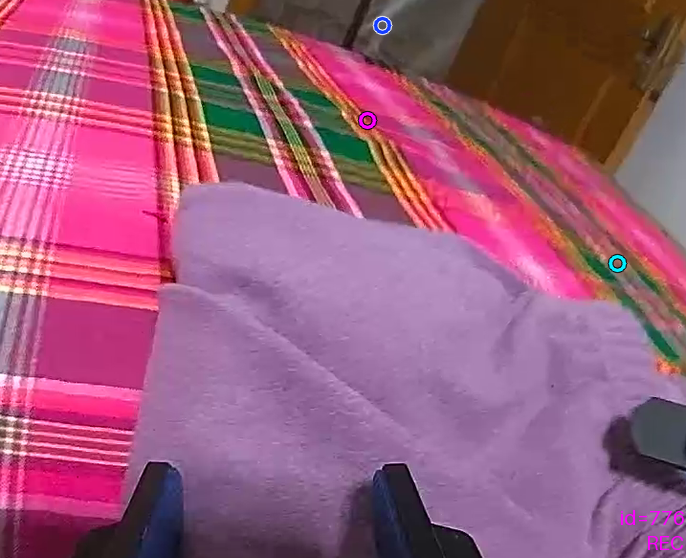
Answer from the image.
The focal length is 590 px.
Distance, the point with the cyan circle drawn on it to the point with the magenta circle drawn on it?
Roughly 232 mm
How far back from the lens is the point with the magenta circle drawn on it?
Roughly 448 mm
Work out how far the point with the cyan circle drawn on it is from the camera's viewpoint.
Roughly 448 mm
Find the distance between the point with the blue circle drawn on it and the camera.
Roughly 1960 mm
